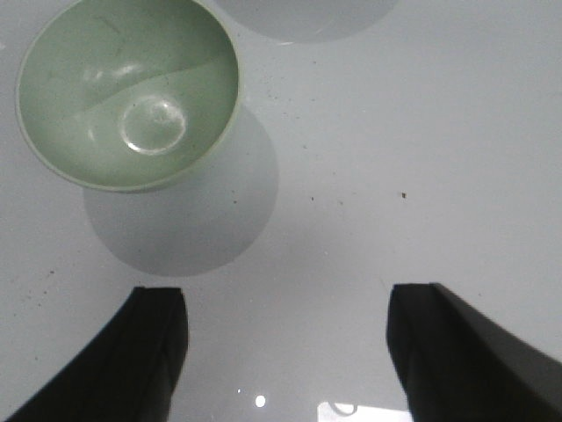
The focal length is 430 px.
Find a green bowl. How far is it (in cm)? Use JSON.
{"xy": [129, 83], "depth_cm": 32.8}
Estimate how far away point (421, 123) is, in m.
0.313
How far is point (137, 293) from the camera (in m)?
0.104
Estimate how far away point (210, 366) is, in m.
0.274
